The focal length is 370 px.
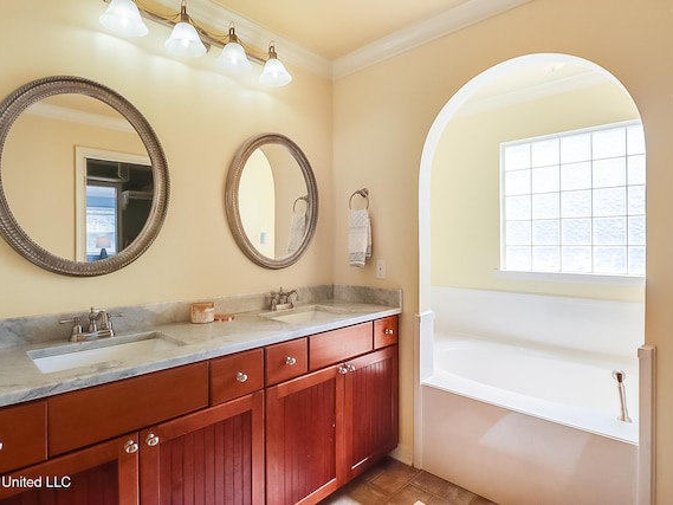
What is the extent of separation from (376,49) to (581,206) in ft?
6.30

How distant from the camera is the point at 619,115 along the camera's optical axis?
2494mm

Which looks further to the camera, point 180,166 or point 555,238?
point 555,238

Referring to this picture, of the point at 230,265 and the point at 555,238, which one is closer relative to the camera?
the point at 230,265

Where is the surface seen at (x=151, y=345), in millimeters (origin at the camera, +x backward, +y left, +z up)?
(-1584, 785, -399)

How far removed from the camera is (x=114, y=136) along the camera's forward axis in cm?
162

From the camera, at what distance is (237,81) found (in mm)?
2032

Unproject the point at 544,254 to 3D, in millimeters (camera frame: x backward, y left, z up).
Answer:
(-2921, -1687, -20)

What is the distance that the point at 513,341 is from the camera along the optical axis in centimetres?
292

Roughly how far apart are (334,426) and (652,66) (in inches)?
80.2

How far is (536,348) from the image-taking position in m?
2.80

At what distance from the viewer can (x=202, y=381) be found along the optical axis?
1.33 m

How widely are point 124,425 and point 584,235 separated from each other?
3.06 meters

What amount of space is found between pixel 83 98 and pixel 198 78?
1.77 ft

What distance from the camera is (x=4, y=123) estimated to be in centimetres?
136

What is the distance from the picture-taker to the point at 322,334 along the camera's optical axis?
1758 millimetres

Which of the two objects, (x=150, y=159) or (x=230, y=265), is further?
(x=230, y=265)

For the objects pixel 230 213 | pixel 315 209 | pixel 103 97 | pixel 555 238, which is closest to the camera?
pixel 103 97

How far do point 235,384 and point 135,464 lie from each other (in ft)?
1.27

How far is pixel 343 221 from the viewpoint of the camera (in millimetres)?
2500

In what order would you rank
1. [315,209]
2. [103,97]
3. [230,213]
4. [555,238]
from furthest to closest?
[555,238], [315,209], [230,213], [103,97]

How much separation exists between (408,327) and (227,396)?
1.13 metres

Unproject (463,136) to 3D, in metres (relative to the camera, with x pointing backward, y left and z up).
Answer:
(-3.26, -1.14, 1.04)
